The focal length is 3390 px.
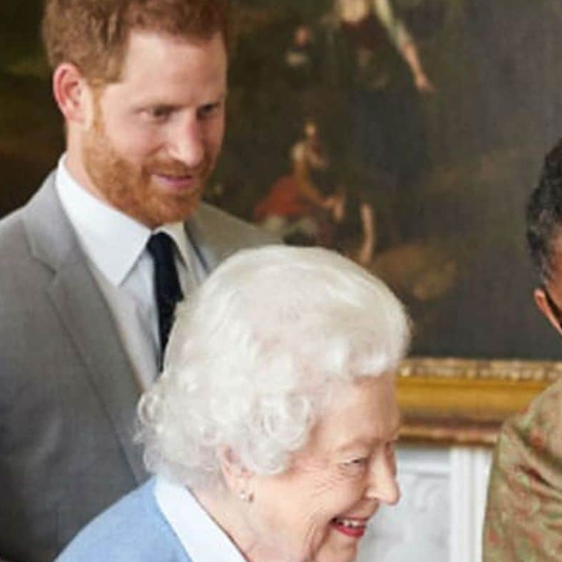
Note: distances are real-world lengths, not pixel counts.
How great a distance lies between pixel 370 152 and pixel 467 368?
2.44 ft

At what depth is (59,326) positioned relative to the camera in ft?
20.1

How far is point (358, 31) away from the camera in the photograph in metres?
10.2

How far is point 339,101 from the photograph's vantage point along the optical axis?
1023 cm

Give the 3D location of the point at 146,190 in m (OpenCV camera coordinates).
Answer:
(-0.25, -0.17, 6.22)

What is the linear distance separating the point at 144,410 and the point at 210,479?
481 mm

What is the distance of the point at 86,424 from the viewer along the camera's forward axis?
6032mm

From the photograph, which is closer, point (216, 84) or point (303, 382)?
point (303, 382)

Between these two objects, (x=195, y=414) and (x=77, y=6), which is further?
(x=77, y=6)

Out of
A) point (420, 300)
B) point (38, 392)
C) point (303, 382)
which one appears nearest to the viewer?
point (303, 382)

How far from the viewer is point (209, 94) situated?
6146 mm

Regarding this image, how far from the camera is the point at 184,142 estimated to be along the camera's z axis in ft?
20.0

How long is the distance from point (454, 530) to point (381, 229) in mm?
939

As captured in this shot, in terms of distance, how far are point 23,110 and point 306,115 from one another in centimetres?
115

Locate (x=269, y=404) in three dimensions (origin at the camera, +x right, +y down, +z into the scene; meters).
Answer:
(-0.02, 0.17, 4.61)

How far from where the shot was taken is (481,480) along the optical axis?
10129 mm

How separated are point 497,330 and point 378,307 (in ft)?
17.1

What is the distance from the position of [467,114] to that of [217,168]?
3.23ft

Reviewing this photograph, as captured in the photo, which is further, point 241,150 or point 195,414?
point 241,150

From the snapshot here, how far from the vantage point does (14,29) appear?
11.0 meters

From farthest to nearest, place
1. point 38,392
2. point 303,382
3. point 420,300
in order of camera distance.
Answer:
1. point 420,300
2. point 38,392
3. point 303,382

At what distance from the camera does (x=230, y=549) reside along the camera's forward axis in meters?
4.77

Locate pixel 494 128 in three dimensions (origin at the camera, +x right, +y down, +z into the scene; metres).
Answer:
(0.62, -0.44, 9.90)
